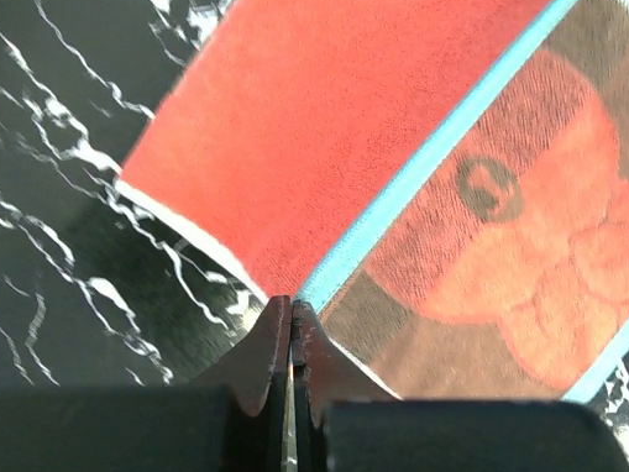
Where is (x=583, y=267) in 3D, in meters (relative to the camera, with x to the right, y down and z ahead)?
(0.155, 0.018, 0.280)

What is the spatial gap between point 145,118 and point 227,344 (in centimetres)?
13.8

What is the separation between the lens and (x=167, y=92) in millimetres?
270

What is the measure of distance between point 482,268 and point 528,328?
0.04 meters

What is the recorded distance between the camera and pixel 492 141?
0.27 meters

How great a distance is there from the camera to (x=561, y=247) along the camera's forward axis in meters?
0.28

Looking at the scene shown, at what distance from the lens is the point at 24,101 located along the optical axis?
26.9cm

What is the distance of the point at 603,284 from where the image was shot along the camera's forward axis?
28.0 centimetres

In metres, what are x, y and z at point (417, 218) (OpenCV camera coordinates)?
(0.058, -0.010, 0.276)

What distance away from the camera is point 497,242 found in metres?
0.28

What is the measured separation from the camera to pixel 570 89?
0.27m

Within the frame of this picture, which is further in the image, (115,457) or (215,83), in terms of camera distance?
(215,83)

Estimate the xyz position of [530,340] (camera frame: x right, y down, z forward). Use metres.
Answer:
(0.127, 0.061, 0.283)

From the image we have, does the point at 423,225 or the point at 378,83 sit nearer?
the point at 378,83

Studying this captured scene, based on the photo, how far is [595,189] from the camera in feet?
0.91

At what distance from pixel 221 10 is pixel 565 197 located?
0.719ft

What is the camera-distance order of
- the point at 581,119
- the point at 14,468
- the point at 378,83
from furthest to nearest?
the point at 581,119
the point at 378,83
the point at 14,468

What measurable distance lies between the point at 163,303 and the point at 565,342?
23.6 centimetres

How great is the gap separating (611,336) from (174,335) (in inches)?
10.06

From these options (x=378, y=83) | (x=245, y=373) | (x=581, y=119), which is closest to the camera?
(x=245, y=373)

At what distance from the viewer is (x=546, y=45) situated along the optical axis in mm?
271

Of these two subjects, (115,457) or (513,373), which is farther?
(513,373)

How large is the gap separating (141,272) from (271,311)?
0.571ft
